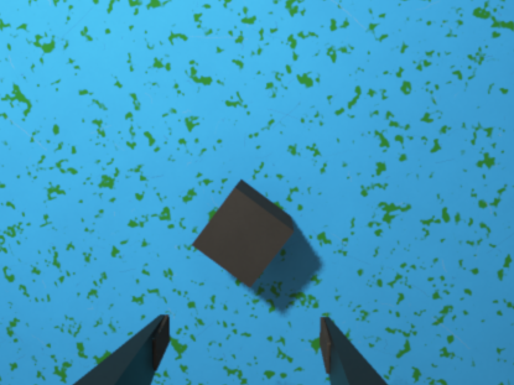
how much further does the gripper need to advance to be level with the spot at pixel [71, 265]
(Unit: inches) Round it.
4 inches
how much further does the gripper need to advance to be level with the spot at pixel [156, 15]
(Unit: inches) Round it.
4 inches
can u tell if the spot at pixel [71, 265] is left or right of gripper
Left
To point the jaws dead-on at the spot at pixel [156, 15], how much should they move horizontally and vertically in the tool frame, in inches? Round it.
3 inches left; 6 inches up
how far is the cube away from the gripper tips
(Unit: inches) Round it.
3 inches
